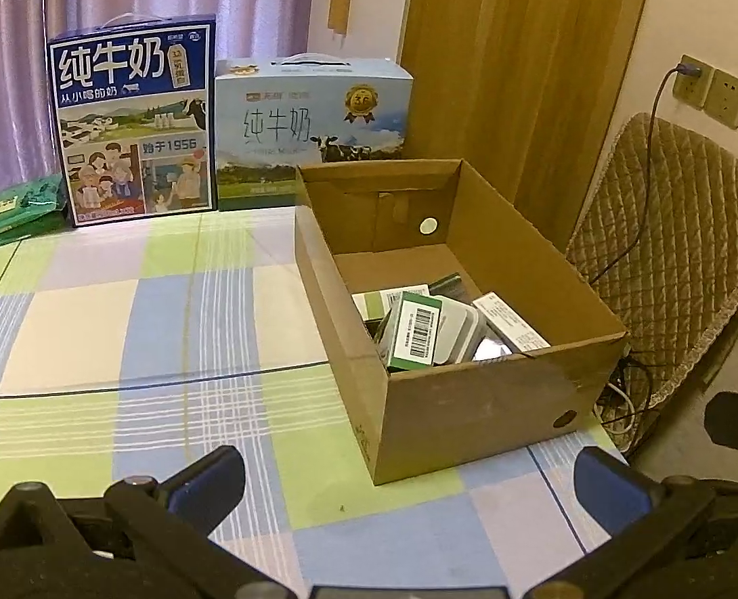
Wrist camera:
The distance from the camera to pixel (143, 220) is 67.8 centimeters.
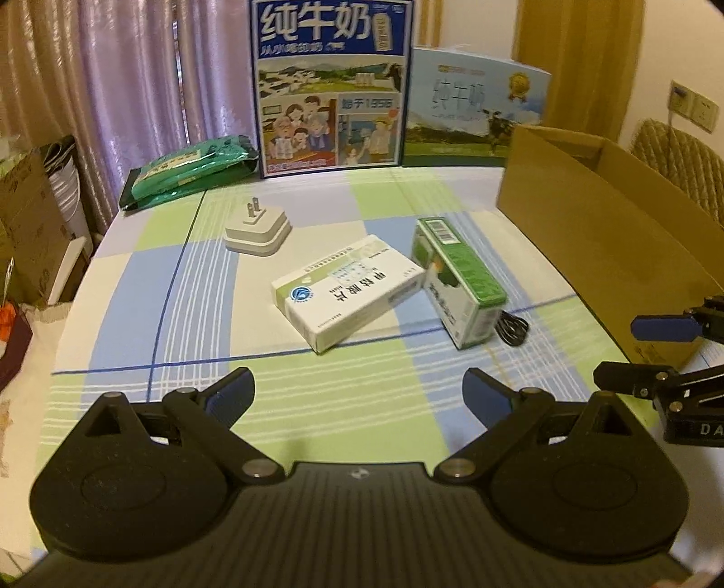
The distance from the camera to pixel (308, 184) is 46.8 centimeters.
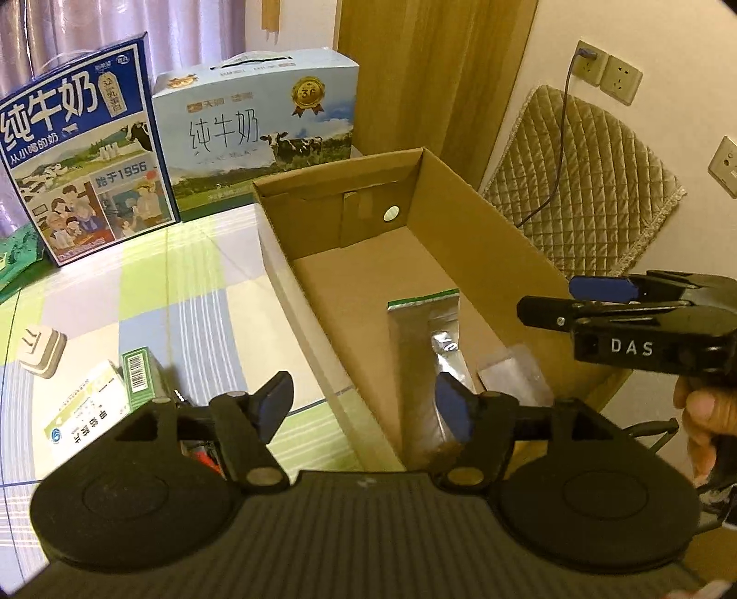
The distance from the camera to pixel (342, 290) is 40.4 centimeters.
